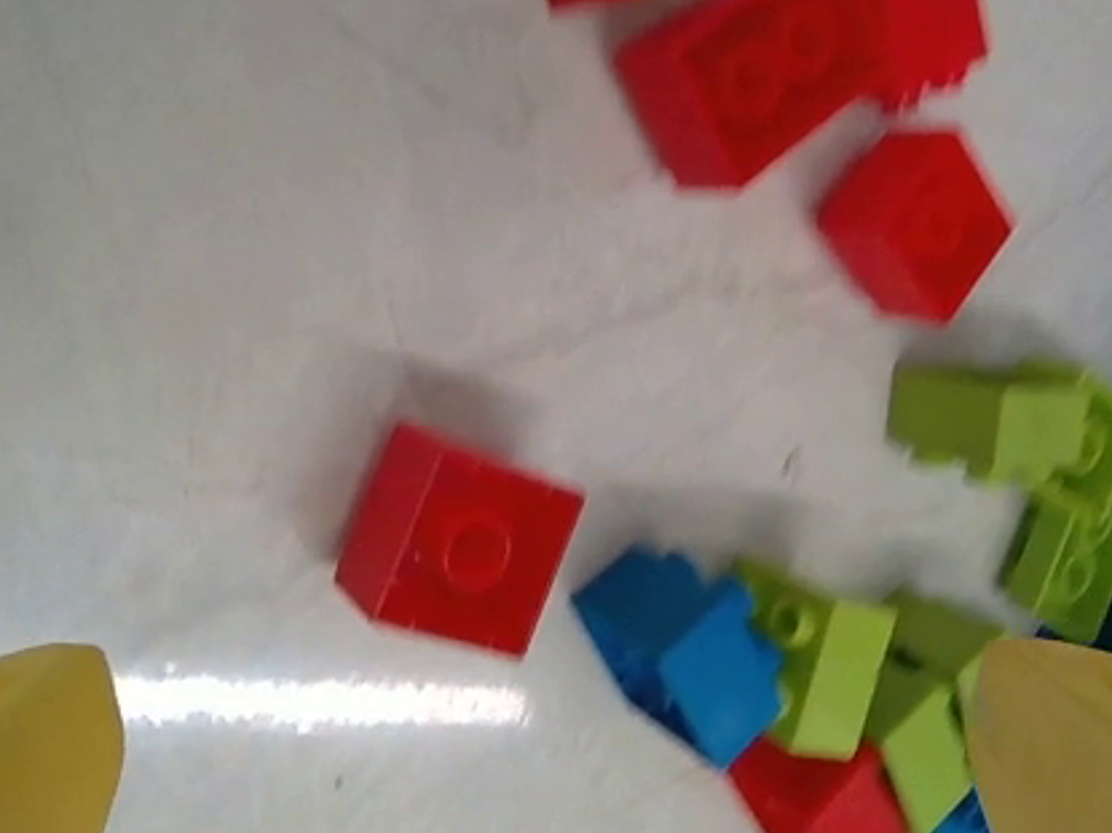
Should a person facing the camera turn left to look at the lime green lego at (831, 638)?
Answer: yes
Suppose wrapping paper unrolled sideways across the frame reached the green brick at (915, 732) first and the blue brick at (676, 644) second. Which edge, left or right, did it start at?
Answer: right
